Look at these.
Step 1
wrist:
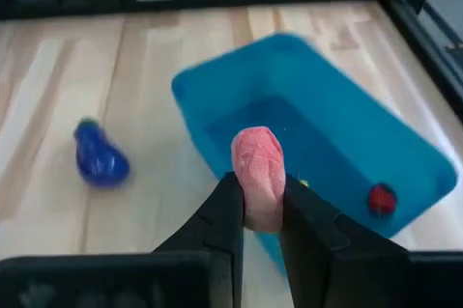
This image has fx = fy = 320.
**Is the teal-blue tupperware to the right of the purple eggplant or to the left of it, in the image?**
right

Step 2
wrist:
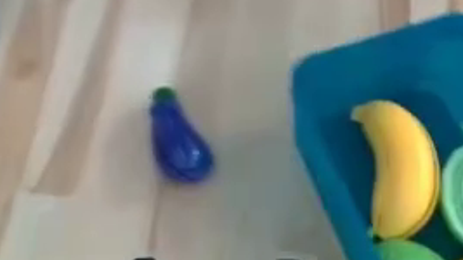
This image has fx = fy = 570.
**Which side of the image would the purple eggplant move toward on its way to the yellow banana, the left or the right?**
right

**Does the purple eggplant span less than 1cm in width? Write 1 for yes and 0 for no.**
0

